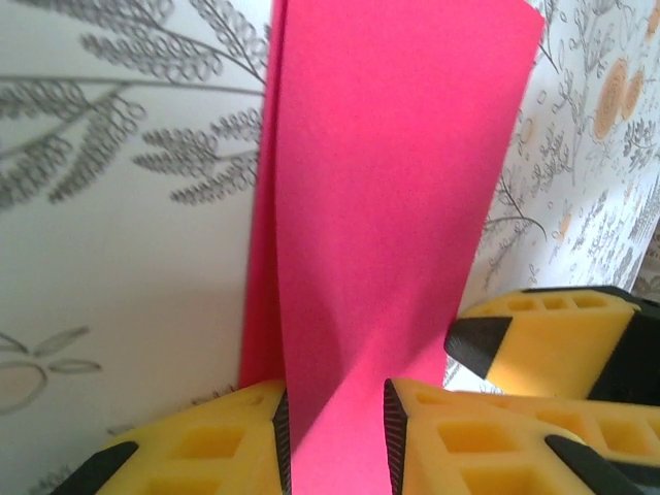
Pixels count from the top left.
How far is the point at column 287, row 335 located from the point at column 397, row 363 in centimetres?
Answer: 5.5 cm.
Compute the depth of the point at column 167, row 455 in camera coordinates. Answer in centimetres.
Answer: 6.2 cm.
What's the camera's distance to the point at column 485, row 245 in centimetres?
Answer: 15.3 cm.
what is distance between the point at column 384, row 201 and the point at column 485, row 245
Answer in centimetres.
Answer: 7.0 cm.
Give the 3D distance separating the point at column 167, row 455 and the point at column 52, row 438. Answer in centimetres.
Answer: 1.9 cm.
